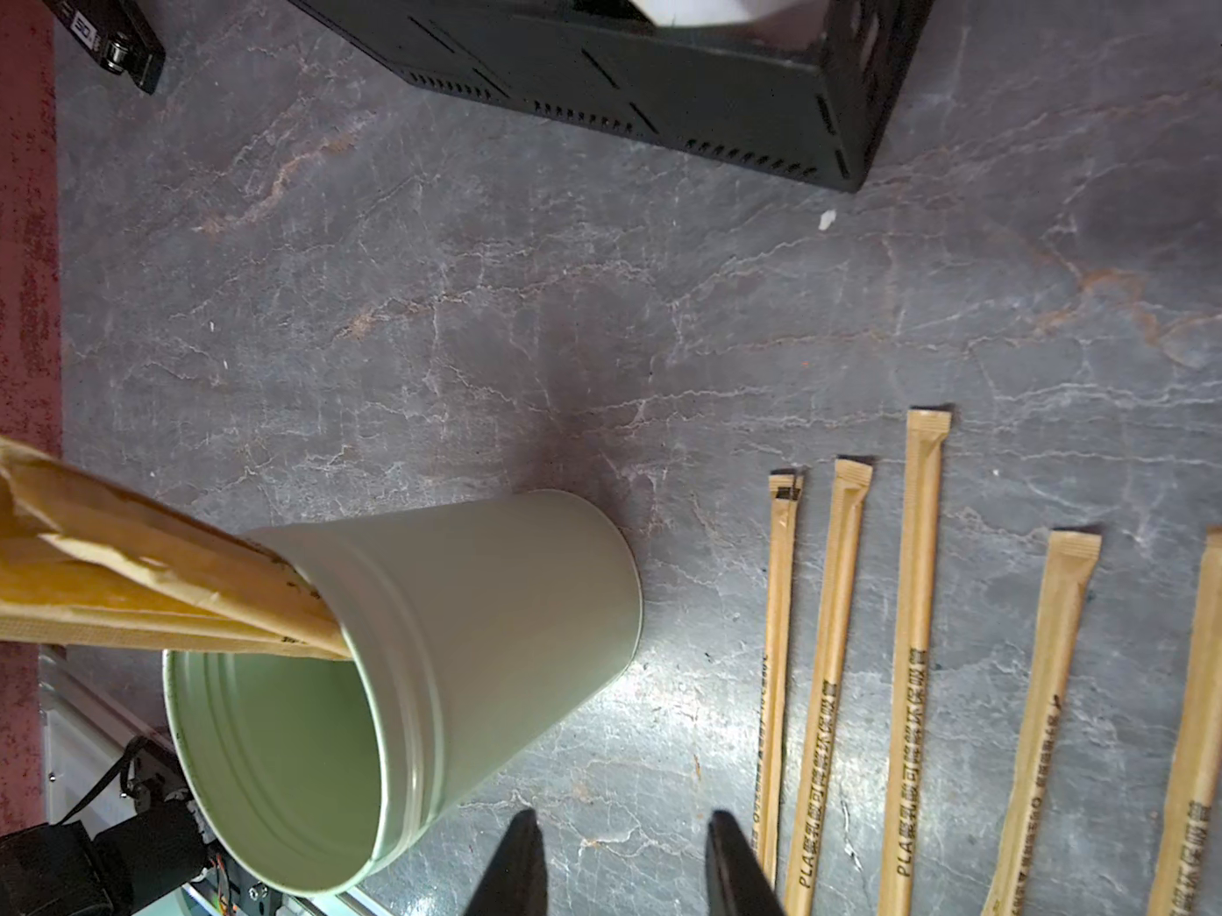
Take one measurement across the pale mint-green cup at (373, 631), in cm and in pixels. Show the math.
True size ≈ 9.5 cm
Edges: (287, 526), (491, 773)
Size in the image = √((491 − 287)² + (773 − 526)²) = 320 px
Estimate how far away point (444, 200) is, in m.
0.322
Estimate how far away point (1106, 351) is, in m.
0.201
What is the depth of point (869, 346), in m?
0.234
